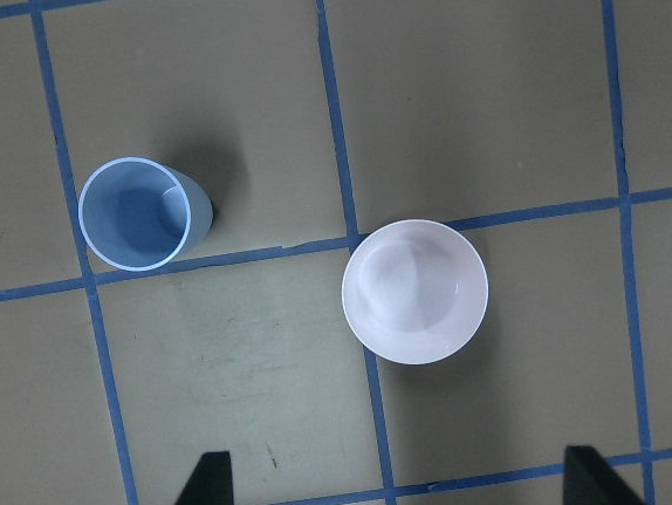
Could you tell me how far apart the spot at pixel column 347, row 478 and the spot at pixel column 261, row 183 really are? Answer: Roughly 28.3 centimeters in a straight line.
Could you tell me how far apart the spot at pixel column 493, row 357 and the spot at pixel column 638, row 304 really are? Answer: Roughly 13.8 centimeters in a straight line.
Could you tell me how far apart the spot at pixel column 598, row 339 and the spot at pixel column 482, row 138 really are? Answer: Roughly 20.8 centimeters in a straight line.
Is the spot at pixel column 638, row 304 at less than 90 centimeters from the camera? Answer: Yes.
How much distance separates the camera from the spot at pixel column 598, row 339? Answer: Its depth is about 48.2 centimeters.
